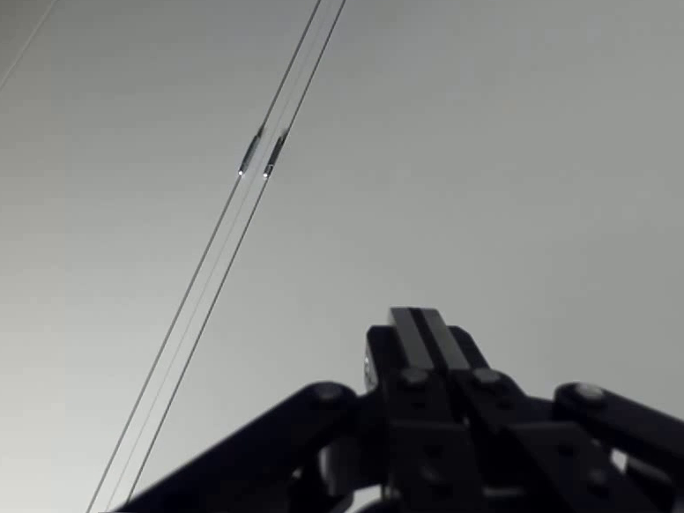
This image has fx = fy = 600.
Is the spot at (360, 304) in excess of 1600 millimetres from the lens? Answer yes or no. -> No
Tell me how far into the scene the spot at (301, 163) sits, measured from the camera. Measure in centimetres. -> 80.2 centimetres
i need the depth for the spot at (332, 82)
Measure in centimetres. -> 85.5 centimetres
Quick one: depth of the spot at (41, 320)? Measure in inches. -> 32.0 inches
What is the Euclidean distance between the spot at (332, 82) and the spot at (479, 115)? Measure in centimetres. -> 21.9 centimetres
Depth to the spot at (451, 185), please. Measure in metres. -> 0.717 metres
